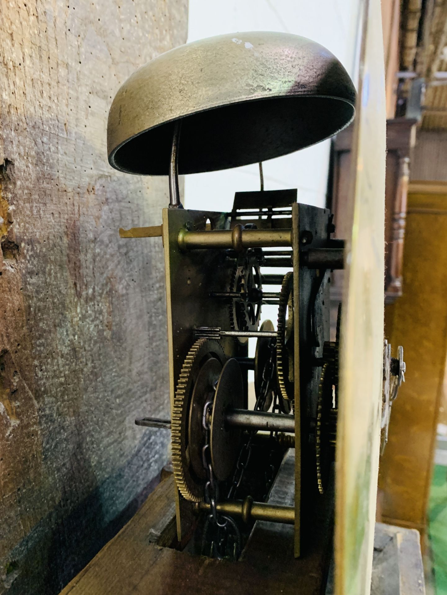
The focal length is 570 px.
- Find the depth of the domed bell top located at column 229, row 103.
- ~23.9 cm
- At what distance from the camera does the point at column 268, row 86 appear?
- ~23.9 cm
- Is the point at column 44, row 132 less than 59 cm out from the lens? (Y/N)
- Y
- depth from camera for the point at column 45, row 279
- ~31.2 cm
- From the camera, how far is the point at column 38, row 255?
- ~30.6 cm
